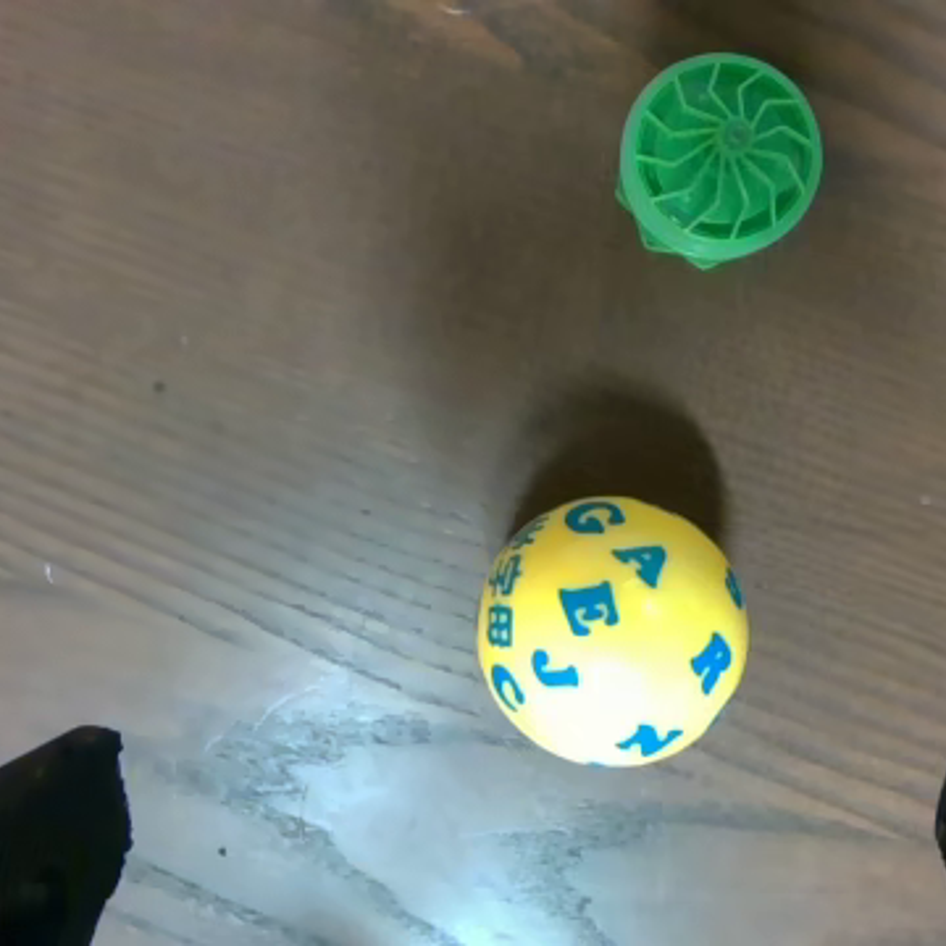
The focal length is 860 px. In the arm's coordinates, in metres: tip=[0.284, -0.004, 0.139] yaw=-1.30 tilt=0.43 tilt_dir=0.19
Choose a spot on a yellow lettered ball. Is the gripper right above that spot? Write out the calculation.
Yellow lettered ball: pixel (613, 631)
Going straight down, the gripper lands at: (500, 611)
Offset right in the image ≈ 0.023 m
Offset up in the image ≈ -0.001 m
Image right, in the arm's axes = (cos(yaw), sin(yaw)) = (cos(-1.30), sin(-1.30)) = (0.267, -0.964)
Image up, in the arm's axes = (-sin(yaw), cos(yaw)) = (0.964, 0.267)
Move = offset right × image right + offset up × image up = 0.023 × (0.267, -0.964) + (-0.001) × (0.964, 0.267) = (0.005, -0.022) m
Goal = tip + move = (0.284, -0.004) + (0.005, -0.022) = (0.289, -0.026) m
Distance to move = √(0.005² + (-0.022)²) = 0.023 m
Lined up (within 0.02 m)? 0.023 ≥ 0.02, so no
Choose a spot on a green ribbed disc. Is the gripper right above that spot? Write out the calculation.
Green ribbed disc: pixel (718, 158)
Going straight down, the gripper lands at: (500, 611)
Offset right in the image ≈ 0.055 m
Offset up in the image ≈ 0.111 m
Image right, in the arm's axes = (cos(yaw), sin(yaw)) = (cos(-1.30), sin(-1.30)) = (0.267, -0.964)
Image up, in the arm's axes = (-sin(yaw), cos(yaw)) = (0.964, 0.267)
Move = offset right × image right + offset up × image up = 0.055 × (0.267, -0.964) + 0.111 × (0.964, 0.267) = (0.122, -0.023) m
Goal = tip + move = (0.284, -0.004) + (0.122, -0.023) = (0.406, -0.027) m
Distance to move = √(0.122² + (-0.023)²) = 0.124 m
Lined up (within 0.02 m)? 0.124 ≥ 0.02, so no
